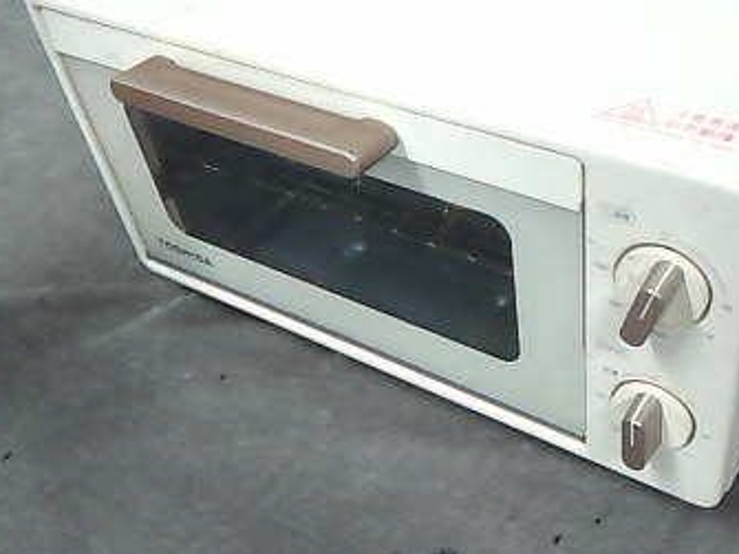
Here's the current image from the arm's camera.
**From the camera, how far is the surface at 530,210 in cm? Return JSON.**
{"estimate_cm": 38}

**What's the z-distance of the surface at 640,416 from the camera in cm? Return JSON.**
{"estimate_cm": 39}

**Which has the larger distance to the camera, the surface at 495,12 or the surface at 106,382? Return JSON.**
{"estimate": "surface at 106,382"}

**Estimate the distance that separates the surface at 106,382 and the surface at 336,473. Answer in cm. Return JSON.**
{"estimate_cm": 16}

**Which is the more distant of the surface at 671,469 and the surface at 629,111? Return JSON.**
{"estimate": "surface at 671,469"}

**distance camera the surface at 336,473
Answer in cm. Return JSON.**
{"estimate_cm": 51}

